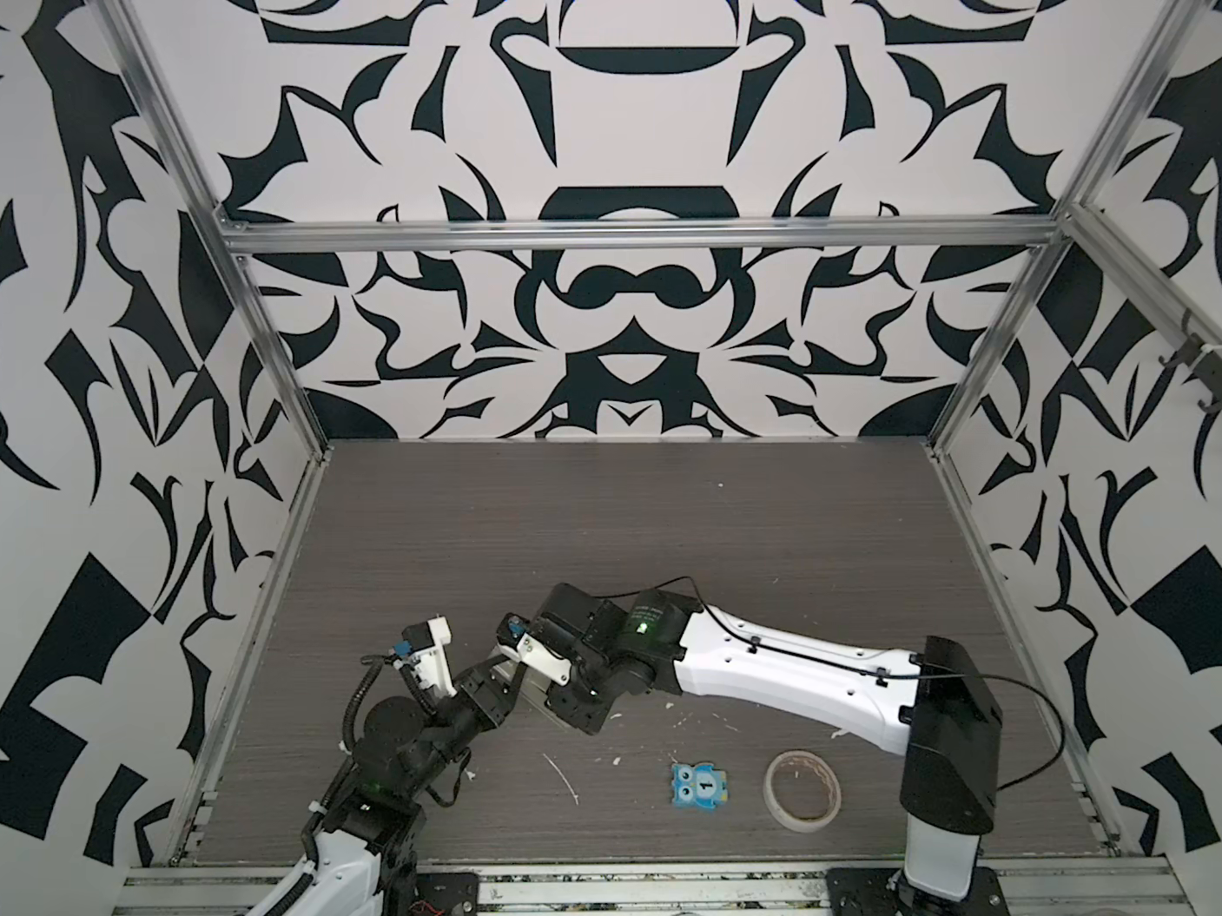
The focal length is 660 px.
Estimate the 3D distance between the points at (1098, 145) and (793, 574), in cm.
69.8
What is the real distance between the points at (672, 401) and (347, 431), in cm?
61.7
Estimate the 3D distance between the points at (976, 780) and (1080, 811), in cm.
55.1
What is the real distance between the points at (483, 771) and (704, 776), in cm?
28.6
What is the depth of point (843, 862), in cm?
79.0
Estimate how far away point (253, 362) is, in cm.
108.2
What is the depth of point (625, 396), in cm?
119.5
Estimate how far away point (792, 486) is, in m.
1.205
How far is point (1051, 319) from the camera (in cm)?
99.9
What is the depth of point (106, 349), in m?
0.752
